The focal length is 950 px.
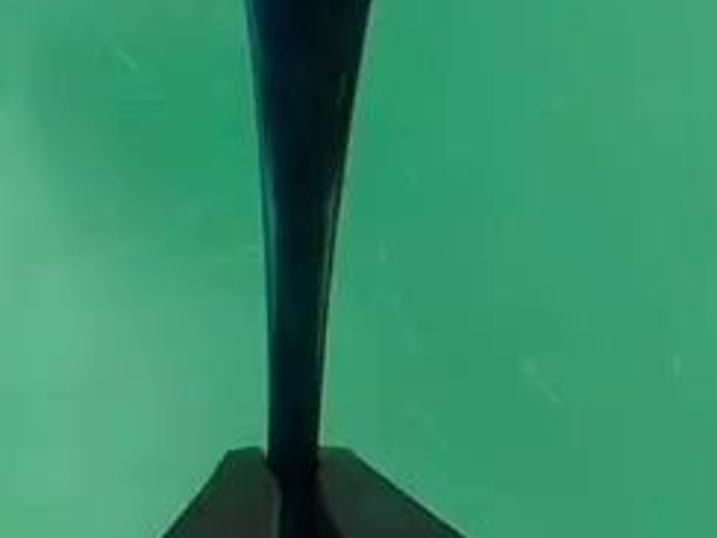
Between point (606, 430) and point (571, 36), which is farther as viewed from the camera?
point (571, 36)

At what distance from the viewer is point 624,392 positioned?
0.885ft

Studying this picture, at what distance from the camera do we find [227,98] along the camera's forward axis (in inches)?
11.17

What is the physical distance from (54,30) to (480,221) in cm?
14.0

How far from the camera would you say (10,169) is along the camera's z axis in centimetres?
27.2

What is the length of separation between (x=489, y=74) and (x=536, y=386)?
0.093 meters

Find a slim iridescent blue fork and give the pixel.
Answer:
(286, 145)

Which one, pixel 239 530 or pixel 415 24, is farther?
pixel 415 24

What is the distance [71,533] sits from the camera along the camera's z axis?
24.5 cm

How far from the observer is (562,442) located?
264 mm

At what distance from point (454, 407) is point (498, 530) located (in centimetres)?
3.4

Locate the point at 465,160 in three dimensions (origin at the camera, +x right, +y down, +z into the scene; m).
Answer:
(0.030, -0.031, 0.285)

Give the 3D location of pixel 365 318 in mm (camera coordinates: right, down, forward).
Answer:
(1, 14, 269)

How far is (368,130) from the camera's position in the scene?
0.934 feet

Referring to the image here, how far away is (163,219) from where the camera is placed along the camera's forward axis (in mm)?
272

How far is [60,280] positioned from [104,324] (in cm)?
1.9

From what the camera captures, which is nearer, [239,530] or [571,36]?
[239,530]

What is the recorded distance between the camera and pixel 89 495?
0.248 metres
